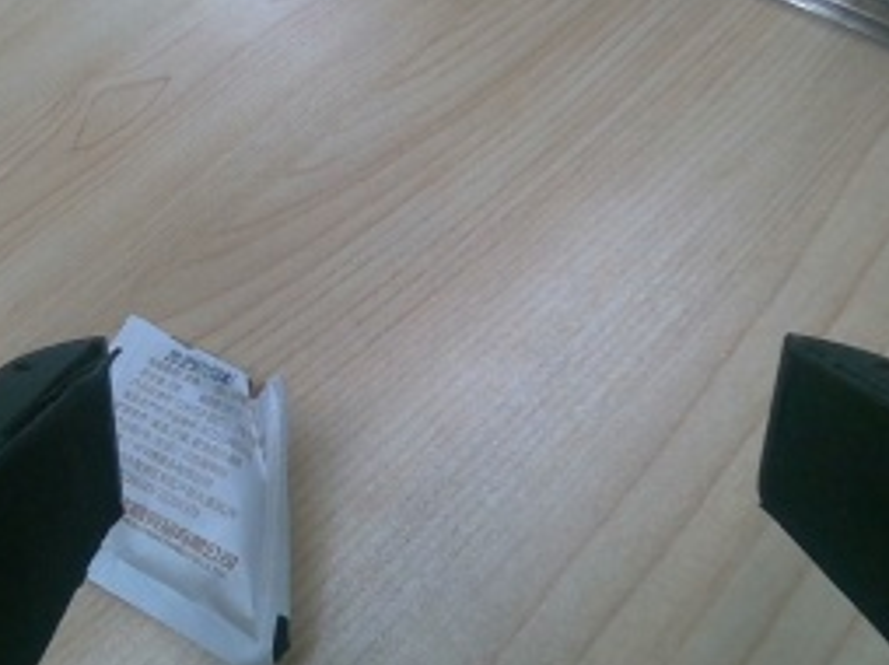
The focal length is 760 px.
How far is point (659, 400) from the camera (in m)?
0.145
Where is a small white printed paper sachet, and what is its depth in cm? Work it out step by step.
Pixel: (194, 554)
Edge pixels: (187, 635), (214, 357)
Apparent span = sqrt((214 - 187)**2 + (635 - 357)**2) = 279 px
Real span ~ 5.1 cm
Depth = focal length * real span / apparent span = 760 * 5.1 / 279 = 13.9 cm
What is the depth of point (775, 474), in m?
0.095
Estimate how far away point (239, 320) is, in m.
0.164
